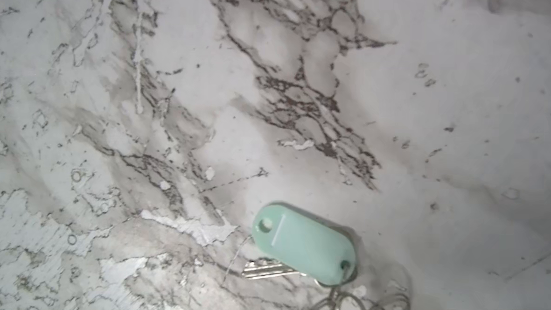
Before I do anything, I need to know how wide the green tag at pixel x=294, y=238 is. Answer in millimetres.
around 23 millimetres
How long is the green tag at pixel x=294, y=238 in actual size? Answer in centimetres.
around 5.0 centimetres
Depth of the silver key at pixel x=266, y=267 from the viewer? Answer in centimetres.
around 14.7 centimetres
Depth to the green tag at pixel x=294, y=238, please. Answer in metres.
around 0.142 metres
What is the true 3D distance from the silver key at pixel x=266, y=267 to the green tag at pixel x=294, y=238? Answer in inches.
around 0.8 inches
